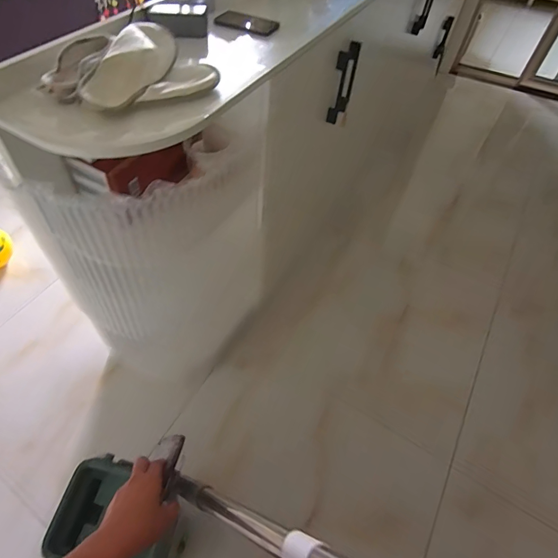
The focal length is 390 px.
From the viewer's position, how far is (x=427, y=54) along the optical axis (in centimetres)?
217.0

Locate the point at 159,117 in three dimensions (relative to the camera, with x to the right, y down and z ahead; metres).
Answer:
(-0.215, -0.290, 0.652)

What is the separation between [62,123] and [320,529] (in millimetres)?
1173

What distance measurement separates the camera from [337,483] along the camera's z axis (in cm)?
119.0

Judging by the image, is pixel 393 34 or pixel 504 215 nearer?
pixel 393 34

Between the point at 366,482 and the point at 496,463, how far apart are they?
403mm

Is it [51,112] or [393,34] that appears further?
[393,34]

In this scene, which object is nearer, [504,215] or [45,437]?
[45,437]

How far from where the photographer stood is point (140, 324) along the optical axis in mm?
1013

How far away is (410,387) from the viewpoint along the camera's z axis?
1334 millimetres

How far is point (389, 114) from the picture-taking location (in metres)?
2.347

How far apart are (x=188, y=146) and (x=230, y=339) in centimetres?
68.4

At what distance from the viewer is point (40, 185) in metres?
0.662

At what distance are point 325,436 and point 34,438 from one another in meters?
0.895

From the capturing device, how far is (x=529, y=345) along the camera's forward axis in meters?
1.523

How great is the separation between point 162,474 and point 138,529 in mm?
72

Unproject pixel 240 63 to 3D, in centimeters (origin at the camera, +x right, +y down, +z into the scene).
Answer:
(-9.9, -53.9, 91.4)

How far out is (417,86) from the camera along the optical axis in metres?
2.297

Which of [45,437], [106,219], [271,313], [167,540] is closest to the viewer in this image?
[106,219]

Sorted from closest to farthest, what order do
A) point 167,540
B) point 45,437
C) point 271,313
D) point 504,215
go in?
point 167,540 < point 45,437 < point 271,313 < point 504,215

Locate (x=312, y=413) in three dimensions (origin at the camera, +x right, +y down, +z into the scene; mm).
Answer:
(101, 430, 1325)

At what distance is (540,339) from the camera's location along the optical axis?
152.2cm

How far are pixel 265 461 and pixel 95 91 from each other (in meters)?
1.137
